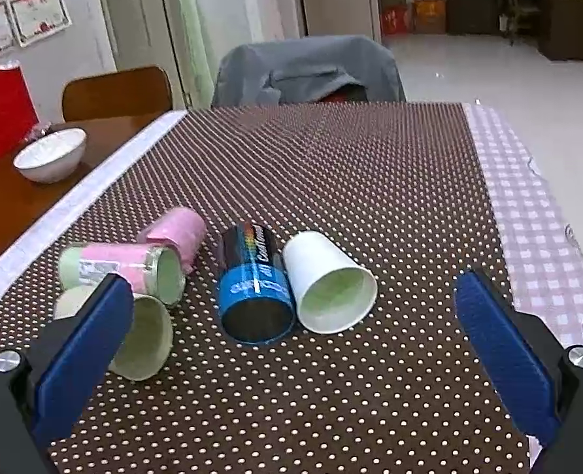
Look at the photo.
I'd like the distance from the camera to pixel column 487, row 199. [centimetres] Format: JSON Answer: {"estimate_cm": 46}
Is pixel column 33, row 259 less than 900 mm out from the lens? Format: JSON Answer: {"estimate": true}
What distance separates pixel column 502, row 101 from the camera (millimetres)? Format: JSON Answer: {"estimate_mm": 2384}
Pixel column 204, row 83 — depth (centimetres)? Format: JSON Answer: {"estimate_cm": 243}
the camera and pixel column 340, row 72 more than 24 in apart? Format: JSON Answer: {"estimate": true}
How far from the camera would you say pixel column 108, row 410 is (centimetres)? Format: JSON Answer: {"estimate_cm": 31}
